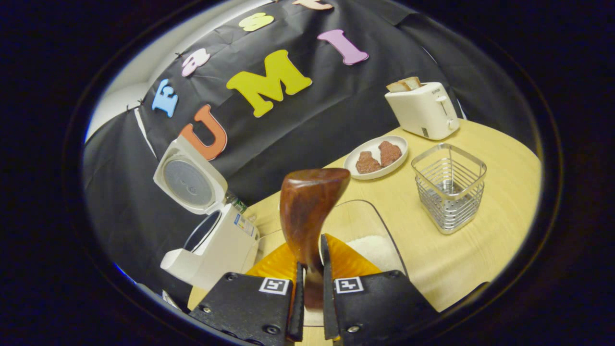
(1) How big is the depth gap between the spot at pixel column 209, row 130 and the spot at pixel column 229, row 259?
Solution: ~42.5 centimeters.
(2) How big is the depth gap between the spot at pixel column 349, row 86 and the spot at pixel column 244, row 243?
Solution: ~29.8 centimeters.
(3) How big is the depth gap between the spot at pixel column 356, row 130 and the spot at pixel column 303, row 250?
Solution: ~62.7 centimeters.
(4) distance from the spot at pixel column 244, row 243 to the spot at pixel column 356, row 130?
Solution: ~71.0 centimeters.
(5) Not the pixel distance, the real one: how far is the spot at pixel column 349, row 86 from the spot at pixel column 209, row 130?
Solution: ~76.3 centimeters.
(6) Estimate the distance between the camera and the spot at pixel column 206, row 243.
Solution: ~22.9 centimeters.
